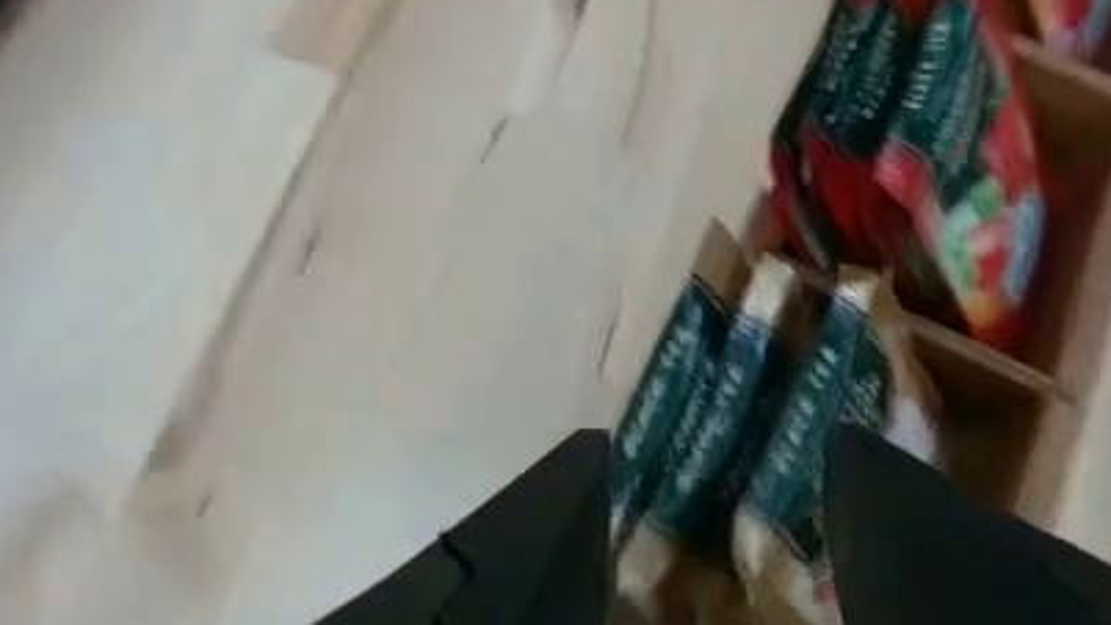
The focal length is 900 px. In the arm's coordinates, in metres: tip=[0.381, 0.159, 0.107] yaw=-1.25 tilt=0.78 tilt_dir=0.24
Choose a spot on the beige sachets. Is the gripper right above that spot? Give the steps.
Beige sachets: at (761, 460)
Where the gripper would land: (684, 537)
Error right in the picture ~ 0.013 m
Error up in the picture ~ 0.013 m
Picture right, in the arm's axes = (cos(yaw), sin(yaw)) = (cos(-1.25), sin(-1.25)) = (0.315, -0.949)
Picture up, in the arm's axes = (-sin(yaw), cos(yaw)) = (0.949, 0.315)
Move = error right * picture right + error up * picture up = 0.013 * (0.315, -0.949) + 0.013 * (0.949, 0.315) = (0.016, -0.008) m
Goal = tip + move = (0.381, 0.159) + (0.016, -0.008) = (0.397, 0.151) m
Length of the move = sqrt(0.016**2 + (-0.008)**2) = 0.018 m
Lined up (within 0.02 m)? 0.018 < 0.02, so yes
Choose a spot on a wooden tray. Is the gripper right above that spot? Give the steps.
Wooden tray: at (1051, 374)
Where the gripper would land: (684, 537)
Error right in the picture ~ 0.079 m
Error up in the picture ~ 0.038 m
Picture right, in the arm's axes = (cos(yaw), sin(yaw)) = (cos(-1.25), sin(-1.25)) = (0.315, -0.949)
Picture up, in the arm's axes = (-sin(yaw), cos(yaw)) = (0.949, 0.315)
Move = error right * picture right + error up * picture up = 0.079 * (0.315, -0.949) + 0.038 * (0.949, 0.315) = (0.061, -0.063) m
Goal = tip + move = (0.381, 0.159) + (0.061, -0.063) = (0.442, 0.096) m
Length of the move = sqrt(0.061**2 + (-0.063)**2) = 0.088 m
Lined up (within 0.02 m)? 0.088 >= 0.02, so no
